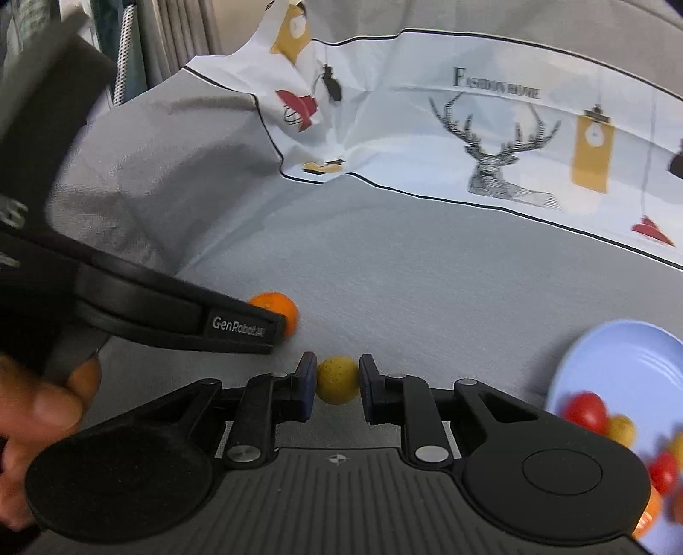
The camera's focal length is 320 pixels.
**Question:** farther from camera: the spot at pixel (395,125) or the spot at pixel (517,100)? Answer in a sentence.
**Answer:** The more distant is the spot at pixel (395,125).

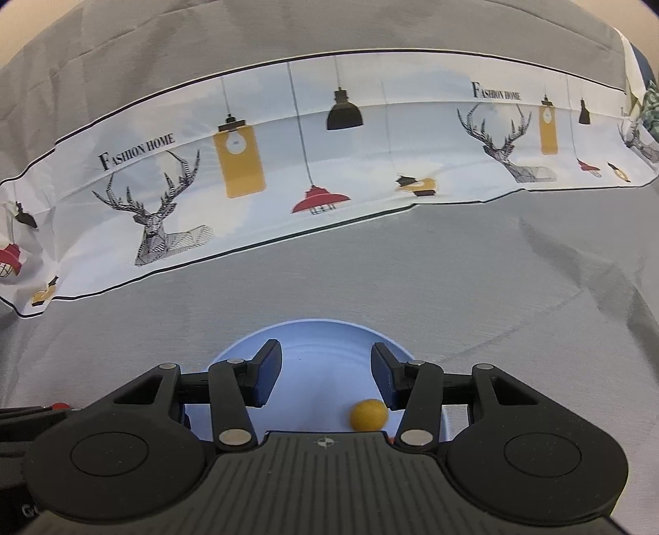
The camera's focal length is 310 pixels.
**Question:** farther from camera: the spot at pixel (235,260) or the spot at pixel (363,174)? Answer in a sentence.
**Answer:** The more distant is the spot at pixel (363,174).

